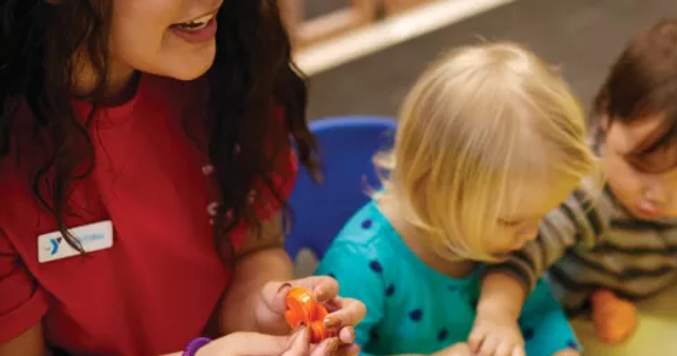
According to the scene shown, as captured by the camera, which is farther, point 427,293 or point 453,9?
point 453,9

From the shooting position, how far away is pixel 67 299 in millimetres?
1040

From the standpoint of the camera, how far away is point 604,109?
1370mm

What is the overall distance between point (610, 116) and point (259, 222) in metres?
0.49

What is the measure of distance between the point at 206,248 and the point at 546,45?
240 centimetres

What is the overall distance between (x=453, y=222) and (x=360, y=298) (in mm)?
142

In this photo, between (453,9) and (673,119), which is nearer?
(673,119)

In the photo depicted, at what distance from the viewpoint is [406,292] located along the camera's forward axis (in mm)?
1244

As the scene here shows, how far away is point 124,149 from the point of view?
3.51 feet

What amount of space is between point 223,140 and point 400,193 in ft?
0.76

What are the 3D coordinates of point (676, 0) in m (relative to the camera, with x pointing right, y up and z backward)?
(1.16, 0.61, -3.56)

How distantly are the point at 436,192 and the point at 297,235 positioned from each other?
1.47 feet

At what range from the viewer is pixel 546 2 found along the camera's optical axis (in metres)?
3.63

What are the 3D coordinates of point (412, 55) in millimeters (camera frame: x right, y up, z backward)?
(238, 398, -3349)

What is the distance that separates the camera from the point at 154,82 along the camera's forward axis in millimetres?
1106

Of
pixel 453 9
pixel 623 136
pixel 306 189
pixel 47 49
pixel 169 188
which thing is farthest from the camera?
pixel 453 9

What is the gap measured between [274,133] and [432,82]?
0.19m

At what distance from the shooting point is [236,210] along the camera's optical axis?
3.80ft

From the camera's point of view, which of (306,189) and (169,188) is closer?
(169,188)

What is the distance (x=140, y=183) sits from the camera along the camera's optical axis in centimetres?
108

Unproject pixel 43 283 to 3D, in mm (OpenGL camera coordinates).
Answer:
(-294, -105, -1017)

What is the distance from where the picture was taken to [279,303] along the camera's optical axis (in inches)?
43.2

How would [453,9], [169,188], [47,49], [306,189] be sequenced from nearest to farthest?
[47,49], [169,188], [306,189], [453,9]
